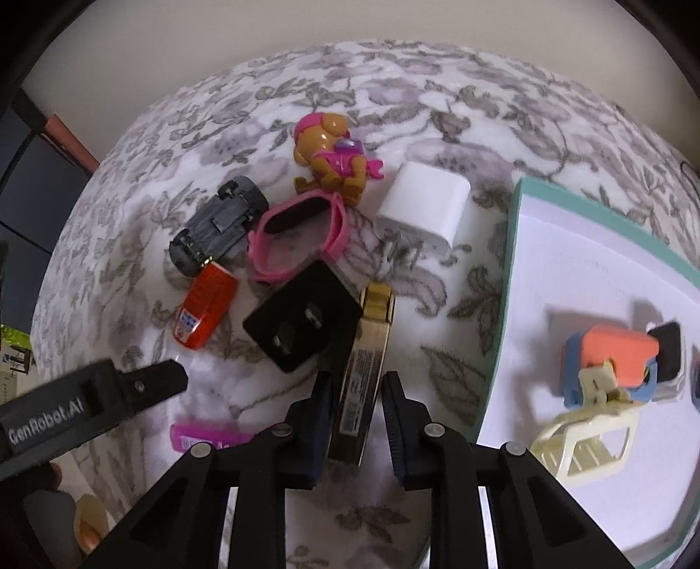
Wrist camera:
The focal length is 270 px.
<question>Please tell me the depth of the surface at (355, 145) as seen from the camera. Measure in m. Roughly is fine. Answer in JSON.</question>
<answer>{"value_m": 0.14}</answer>
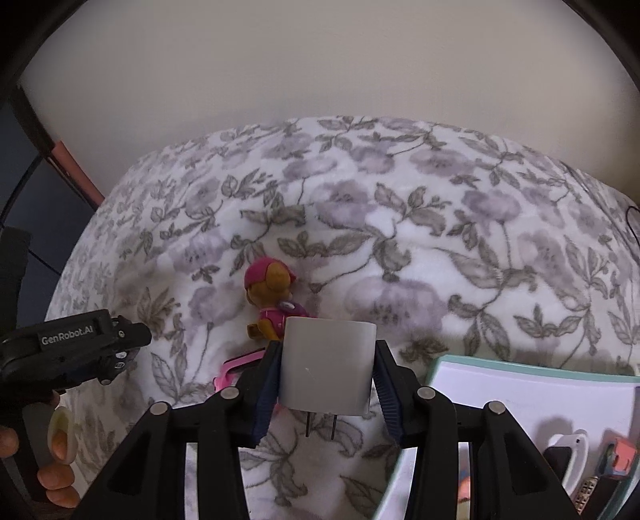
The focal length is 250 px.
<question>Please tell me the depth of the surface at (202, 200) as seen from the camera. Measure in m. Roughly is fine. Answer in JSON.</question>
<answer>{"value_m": 0.30}</answer>
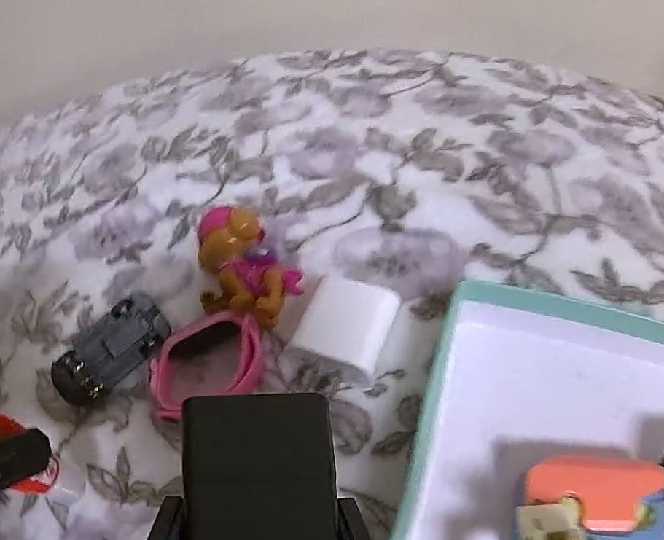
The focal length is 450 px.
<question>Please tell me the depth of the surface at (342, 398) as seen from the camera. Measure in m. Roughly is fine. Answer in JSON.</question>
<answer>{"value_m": 0.21}</answer>
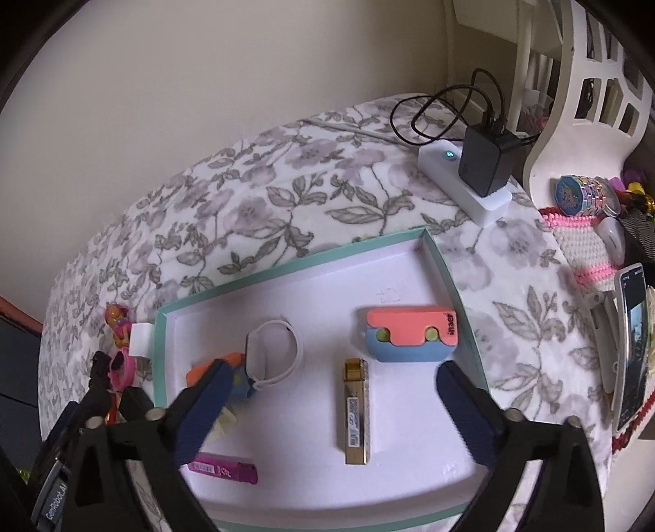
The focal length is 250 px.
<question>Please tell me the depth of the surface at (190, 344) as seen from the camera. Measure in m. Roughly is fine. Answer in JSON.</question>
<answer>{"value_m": 0.24}</answer>
